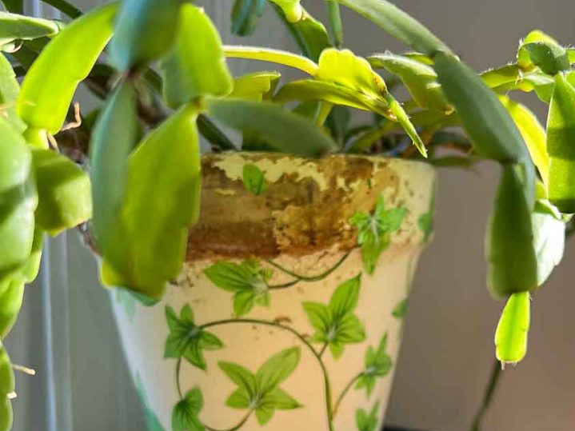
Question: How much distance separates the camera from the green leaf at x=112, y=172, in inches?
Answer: 12.3 inches.

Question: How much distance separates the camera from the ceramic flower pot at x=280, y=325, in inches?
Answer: 18.1 inches.

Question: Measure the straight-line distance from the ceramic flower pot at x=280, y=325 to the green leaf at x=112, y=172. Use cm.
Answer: 15.1 centimeters.

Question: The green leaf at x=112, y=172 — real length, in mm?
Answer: 42 millimeters.

